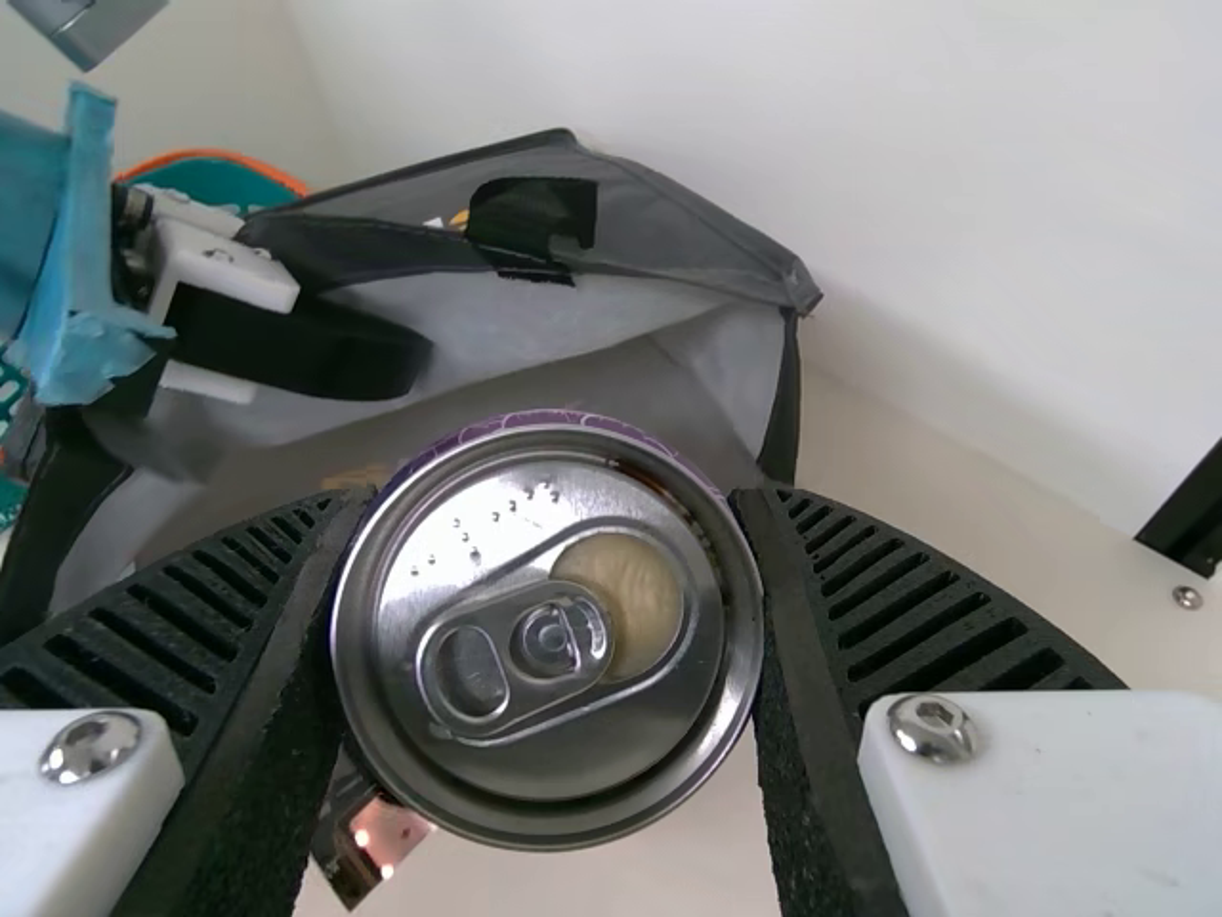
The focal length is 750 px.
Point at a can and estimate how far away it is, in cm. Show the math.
Pixel: (537, 707)
Opposite edges: (547, 411), (547, 849)
Apparent size = 849 - 411 = 438 px
Actual size ≈ 5.6 cm
Distance = focal length · actual size / apparent size = 750 · 5.6 / 438 = 9.6 cm
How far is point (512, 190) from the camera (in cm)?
25.5
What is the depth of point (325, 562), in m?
0.098
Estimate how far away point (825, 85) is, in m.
0.396
